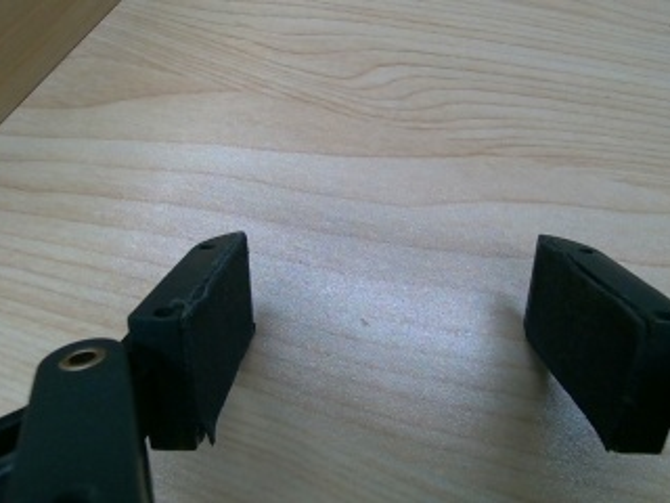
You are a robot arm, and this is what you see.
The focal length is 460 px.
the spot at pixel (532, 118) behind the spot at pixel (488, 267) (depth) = 0.02 meters
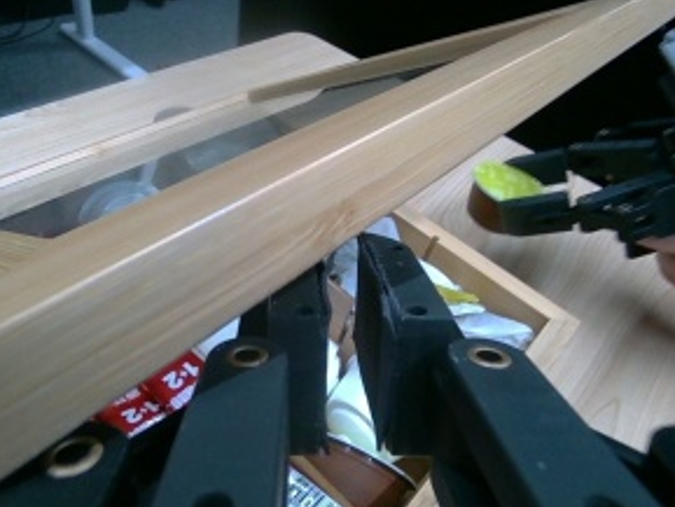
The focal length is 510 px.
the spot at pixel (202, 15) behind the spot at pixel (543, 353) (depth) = 1.97 meters
